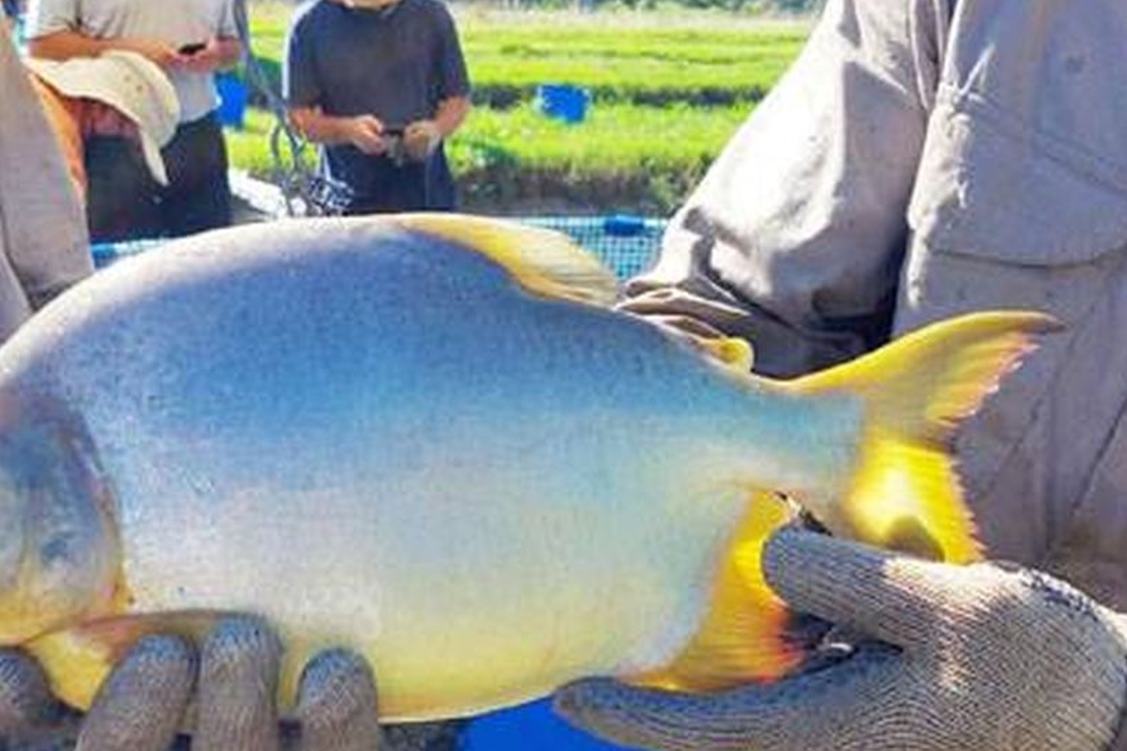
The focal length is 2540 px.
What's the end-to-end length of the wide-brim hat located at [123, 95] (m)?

0.312

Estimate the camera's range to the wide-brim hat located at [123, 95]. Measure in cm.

487.2

